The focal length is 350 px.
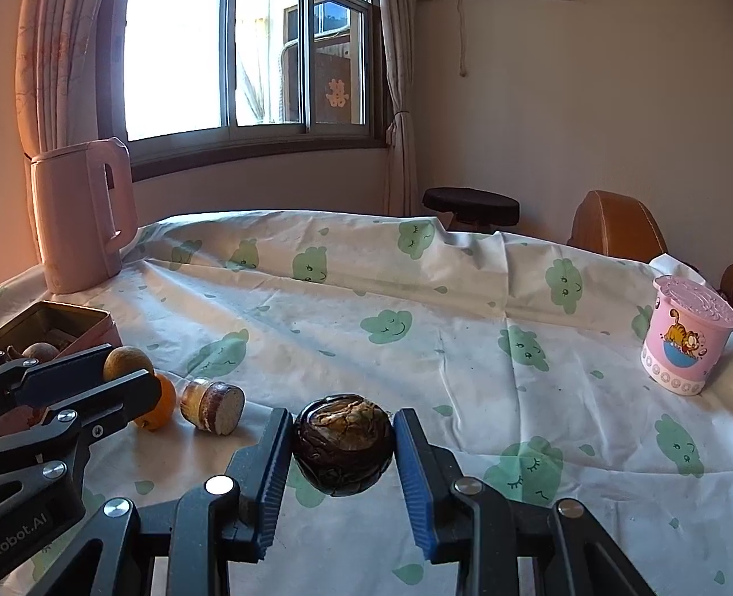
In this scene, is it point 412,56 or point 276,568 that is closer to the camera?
point 276,568

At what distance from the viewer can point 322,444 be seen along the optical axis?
10.5 centimetres

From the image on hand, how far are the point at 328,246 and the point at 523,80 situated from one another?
228.8 centimetres

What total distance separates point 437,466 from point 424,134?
8.591 ft

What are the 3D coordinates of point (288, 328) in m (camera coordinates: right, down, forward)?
(-0.069, 0.027, 0.307)

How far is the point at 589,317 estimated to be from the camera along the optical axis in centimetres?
31.8

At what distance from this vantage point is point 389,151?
7.336ft

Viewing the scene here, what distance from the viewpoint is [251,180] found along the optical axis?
1.469 metres

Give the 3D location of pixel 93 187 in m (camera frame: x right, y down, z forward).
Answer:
(-0.375, -0.166, 0.364)

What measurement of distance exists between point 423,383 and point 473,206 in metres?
1.808

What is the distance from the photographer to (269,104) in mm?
1544

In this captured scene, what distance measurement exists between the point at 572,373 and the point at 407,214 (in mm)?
2201

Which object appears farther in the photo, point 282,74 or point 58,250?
point 282,74

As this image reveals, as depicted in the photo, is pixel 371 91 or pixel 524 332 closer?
pixel 524 332

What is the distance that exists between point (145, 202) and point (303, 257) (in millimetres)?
1052

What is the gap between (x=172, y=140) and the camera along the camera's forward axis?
1.130m

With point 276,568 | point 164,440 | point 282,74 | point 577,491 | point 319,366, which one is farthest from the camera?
point 282,74

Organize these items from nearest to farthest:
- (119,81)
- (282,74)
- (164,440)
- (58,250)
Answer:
(164,440) → (58,250) → (119,81) → (282,74)

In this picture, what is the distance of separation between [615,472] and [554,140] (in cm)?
234.6

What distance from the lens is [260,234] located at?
42.8cm

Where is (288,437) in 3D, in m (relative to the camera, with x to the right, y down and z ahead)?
(-0.025, 0.045, 0.105)

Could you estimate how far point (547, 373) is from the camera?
0.254 meters

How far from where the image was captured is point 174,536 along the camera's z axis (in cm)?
5.1
